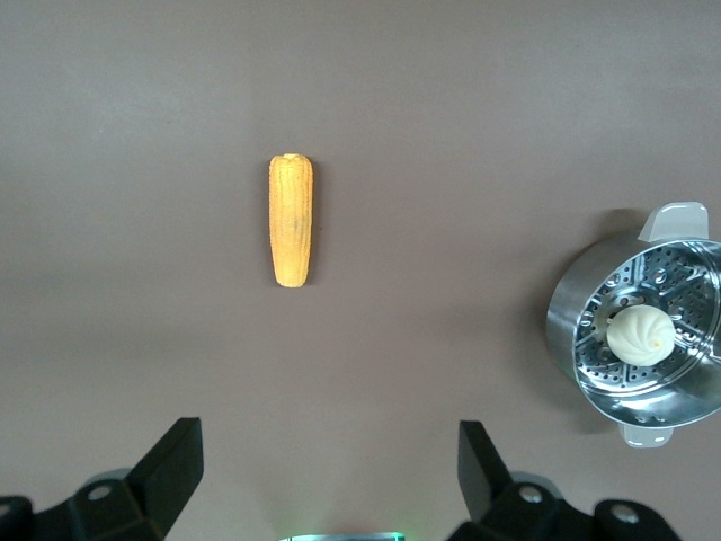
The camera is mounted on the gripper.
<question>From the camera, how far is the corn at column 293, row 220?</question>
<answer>roughly 19.6 in</answer>
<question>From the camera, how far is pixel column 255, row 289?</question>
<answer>roughly 22.2 in</answer>
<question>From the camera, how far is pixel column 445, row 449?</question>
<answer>roughly 24.9 in</answer>
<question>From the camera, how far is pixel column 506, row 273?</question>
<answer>roughly 22.2 in</answer>
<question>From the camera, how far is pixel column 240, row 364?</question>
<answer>roughly 23.2 in</answer>
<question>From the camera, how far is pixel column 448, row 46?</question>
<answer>roughly 19.4 in</answer>
